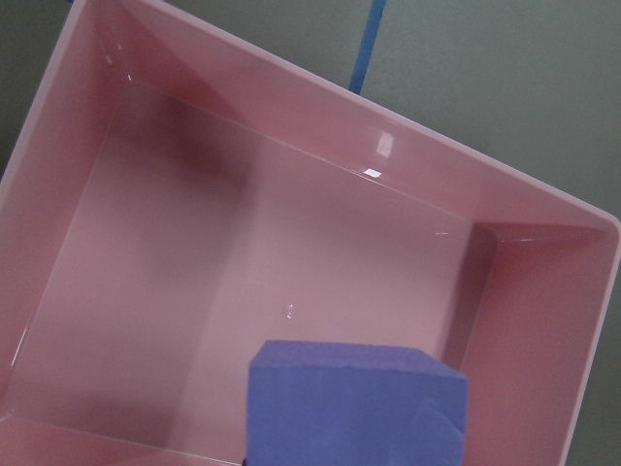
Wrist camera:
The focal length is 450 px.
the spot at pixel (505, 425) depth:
12 in
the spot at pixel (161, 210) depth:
12 in
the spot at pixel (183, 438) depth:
12 in
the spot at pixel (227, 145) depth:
12 in
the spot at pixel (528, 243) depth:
14 in
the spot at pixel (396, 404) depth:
4 in
